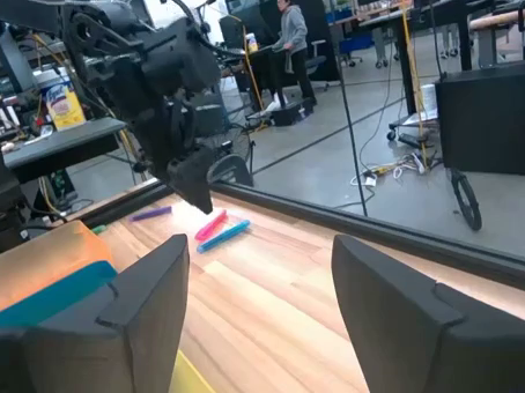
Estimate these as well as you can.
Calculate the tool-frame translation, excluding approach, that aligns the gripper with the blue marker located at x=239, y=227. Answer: You'd move 0.006 m right and 0.192 m down.
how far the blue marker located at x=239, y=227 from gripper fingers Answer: Estimated at 0.442 m.
